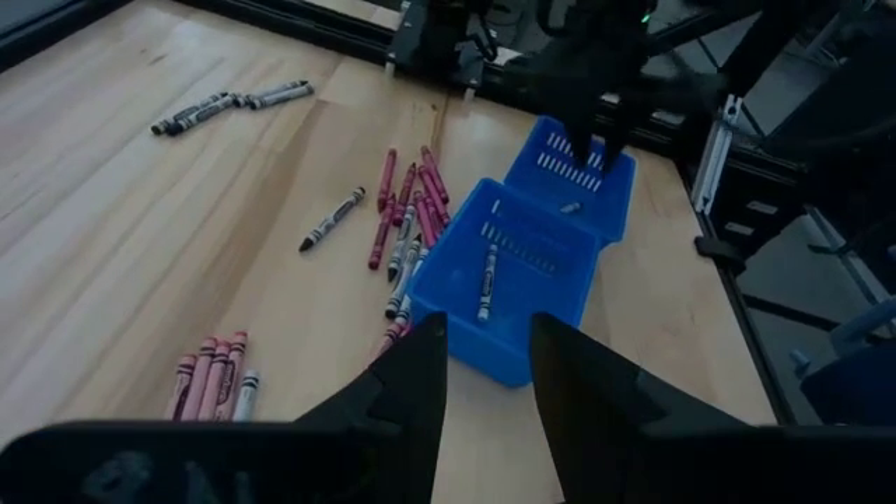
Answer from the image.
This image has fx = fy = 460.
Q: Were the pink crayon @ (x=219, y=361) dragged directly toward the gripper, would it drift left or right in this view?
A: right
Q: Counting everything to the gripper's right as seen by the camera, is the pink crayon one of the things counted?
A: no
